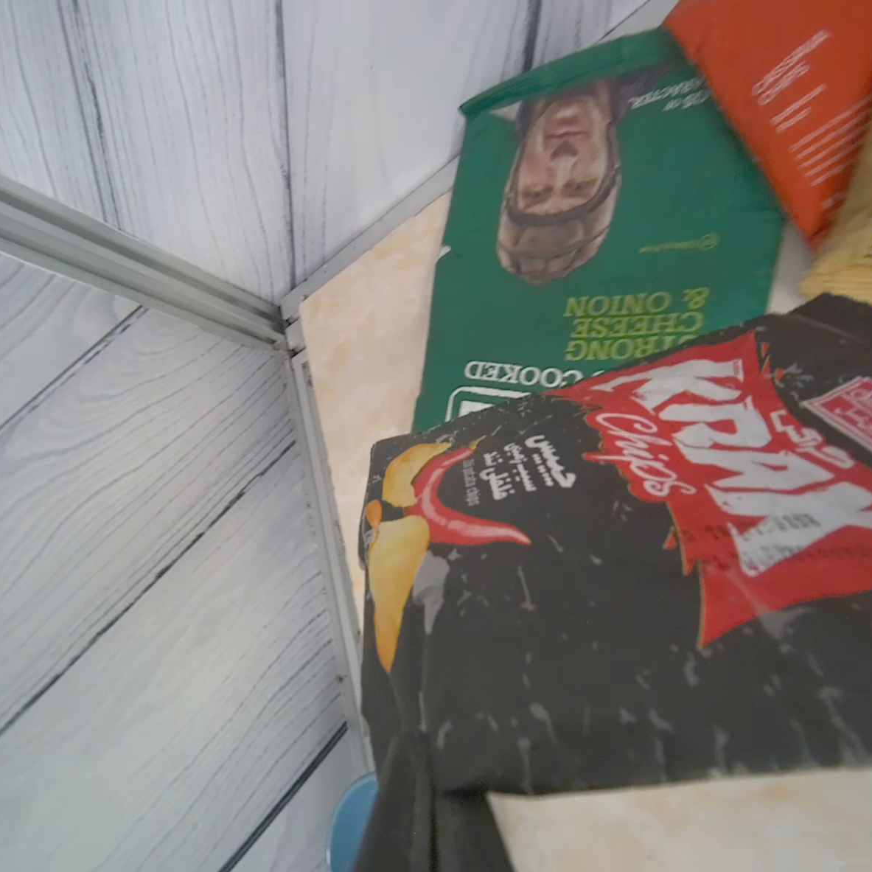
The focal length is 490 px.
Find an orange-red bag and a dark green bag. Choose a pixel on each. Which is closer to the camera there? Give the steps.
Orange-red bag: pixel (793, 60), depth ≈ 22.1 cm
Dark green bag: pixel (612, 237), depth ≈ 27.1 cm
Depths: 22.1 < 27.1
Closer: orange-red bag
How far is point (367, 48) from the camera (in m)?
0.270
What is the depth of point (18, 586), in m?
0.270
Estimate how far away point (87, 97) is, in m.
0.263
